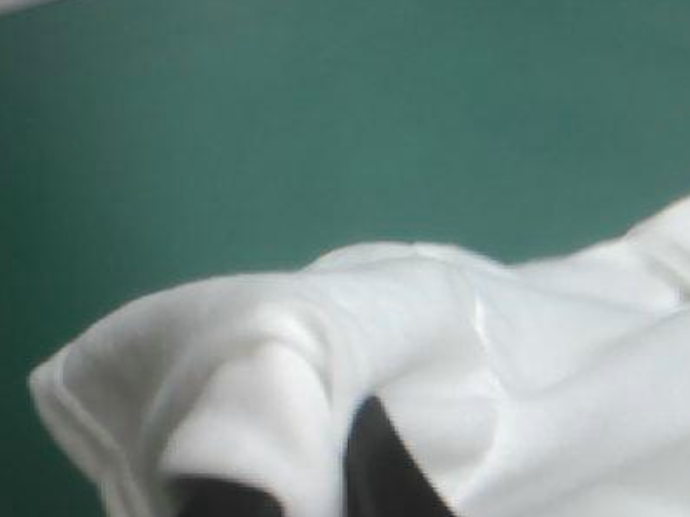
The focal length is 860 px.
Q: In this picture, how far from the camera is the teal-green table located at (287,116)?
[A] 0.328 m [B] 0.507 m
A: B
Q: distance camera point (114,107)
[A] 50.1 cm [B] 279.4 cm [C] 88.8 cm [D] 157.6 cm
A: A
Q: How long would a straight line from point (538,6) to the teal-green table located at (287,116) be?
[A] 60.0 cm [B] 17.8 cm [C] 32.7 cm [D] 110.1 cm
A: B
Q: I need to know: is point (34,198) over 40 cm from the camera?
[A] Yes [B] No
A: A
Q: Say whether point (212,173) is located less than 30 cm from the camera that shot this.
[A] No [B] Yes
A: A
